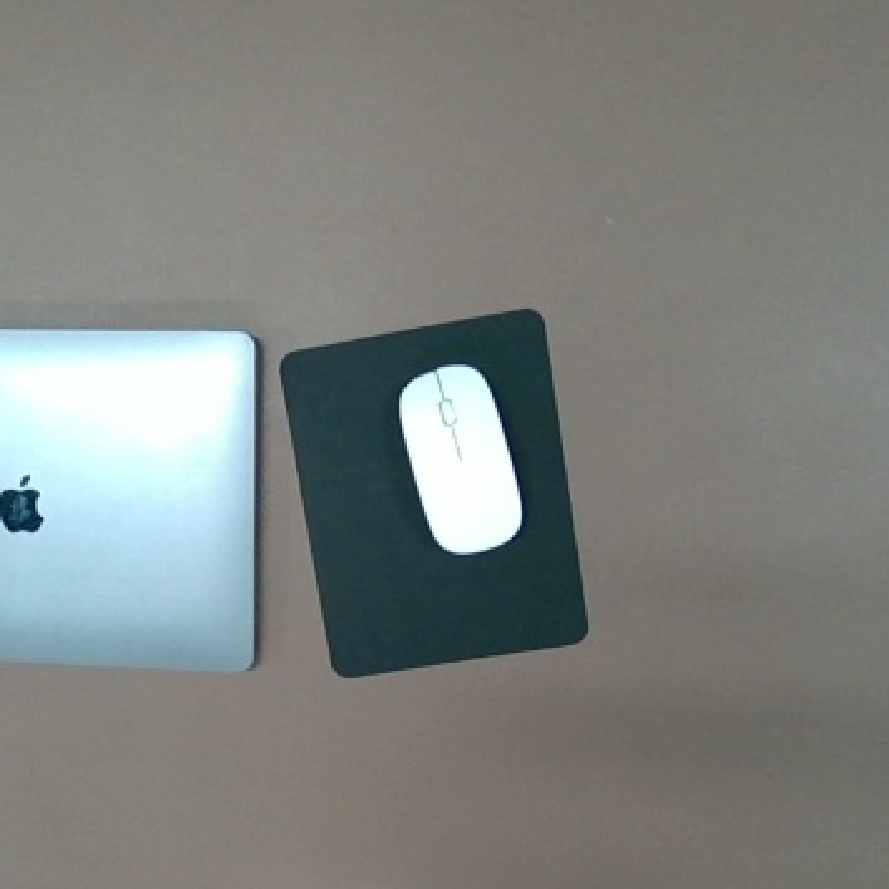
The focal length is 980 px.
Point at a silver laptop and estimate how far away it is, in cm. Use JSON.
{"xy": [18, 495], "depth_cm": 61.9}
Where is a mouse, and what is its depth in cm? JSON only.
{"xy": [458, 453], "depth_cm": 58.0}
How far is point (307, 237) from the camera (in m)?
0.59
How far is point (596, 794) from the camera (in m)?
0.63
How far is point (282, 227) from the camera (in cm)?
59.1
